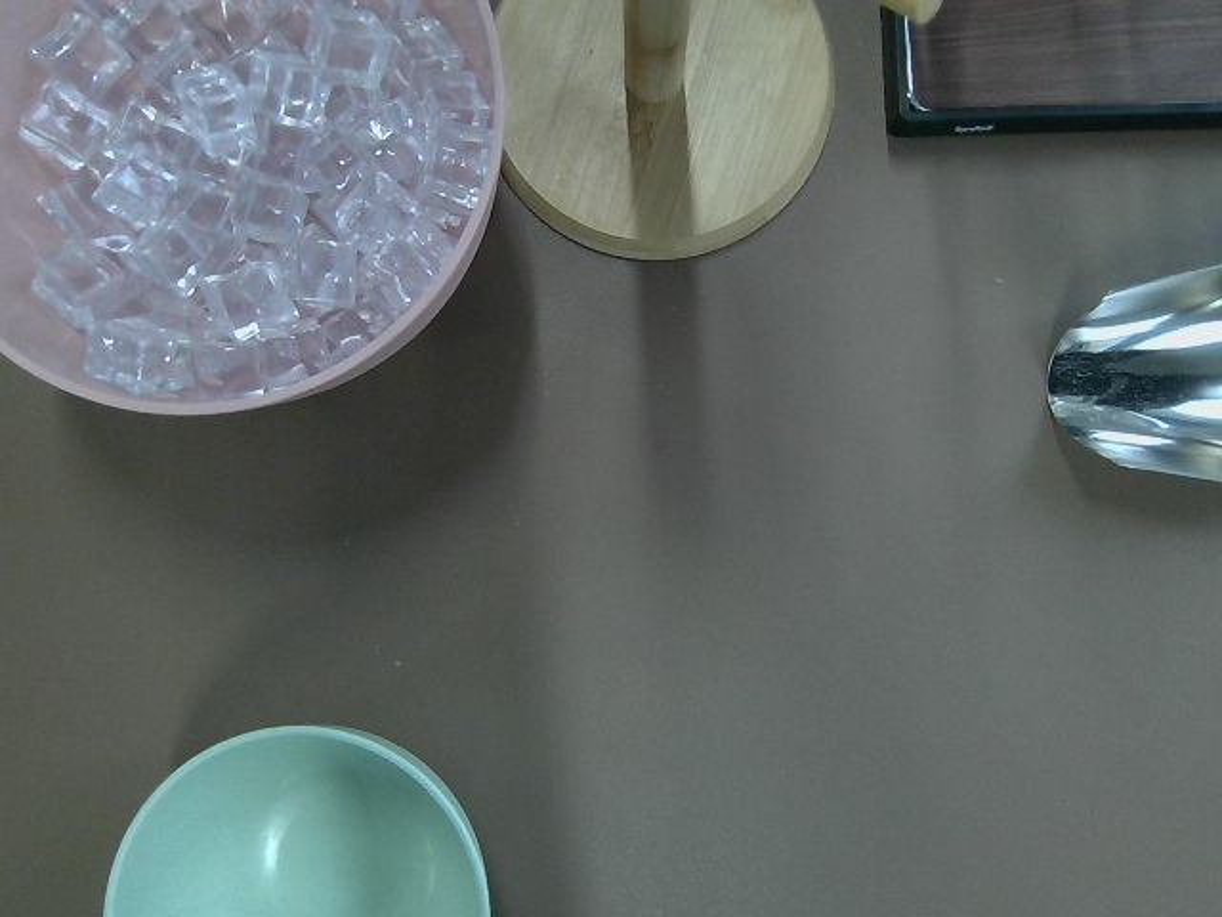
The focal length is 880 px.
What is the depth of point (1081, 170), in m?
0.376
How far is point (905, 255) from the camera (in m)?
0.375
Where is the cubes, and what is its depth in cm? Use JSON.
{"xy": [231, 174], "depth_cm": 33.1}
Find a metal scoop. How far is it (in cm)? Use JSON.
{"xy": [1138, 369], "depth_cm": 35.4}
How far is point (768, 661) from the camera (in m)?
0.364
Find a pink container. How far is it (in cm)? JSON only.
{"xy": [251, 396], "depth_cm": 28.0}
